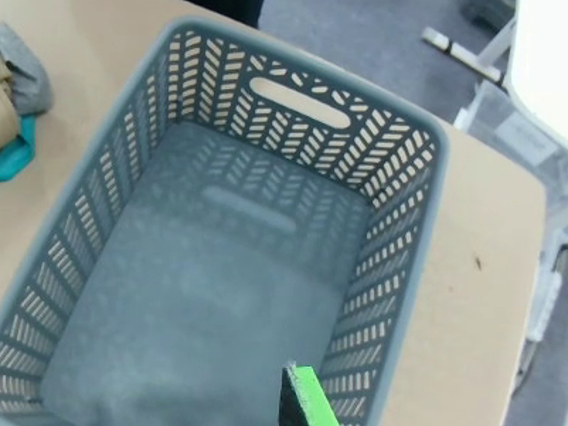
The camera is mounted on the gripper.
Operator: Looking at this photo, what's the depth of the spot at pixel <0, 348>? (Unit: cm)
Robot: Roughly 24.3 cm from the viewpoint.
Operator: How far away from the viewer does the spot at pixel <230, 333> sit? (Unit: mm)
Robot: 386 mm or so.
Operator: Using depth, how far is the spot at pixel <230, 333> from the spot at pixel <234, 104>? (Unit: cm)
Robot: Just about 18.4 cm.
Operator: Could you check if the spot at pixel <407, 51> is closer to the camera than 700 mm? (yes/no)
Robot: no
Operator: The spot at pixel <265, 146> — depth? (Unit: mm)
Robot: Roughly 451 mm from the viewpoint.
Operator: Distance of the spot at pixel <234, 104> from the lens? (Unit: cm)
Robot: It's roughly 41.5 cm from the lens.
